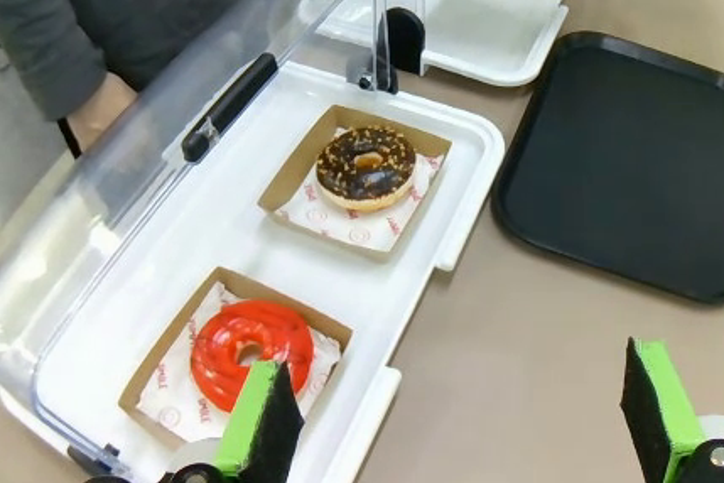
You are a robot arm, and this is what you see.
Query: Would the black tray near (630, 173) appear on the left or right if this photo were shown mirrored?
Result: Left.
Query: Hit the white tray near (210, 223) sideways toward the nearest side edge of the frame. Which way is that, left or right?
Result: Left.
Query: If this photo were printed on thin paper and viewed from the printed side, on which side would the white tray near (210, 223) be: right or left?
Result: Left.
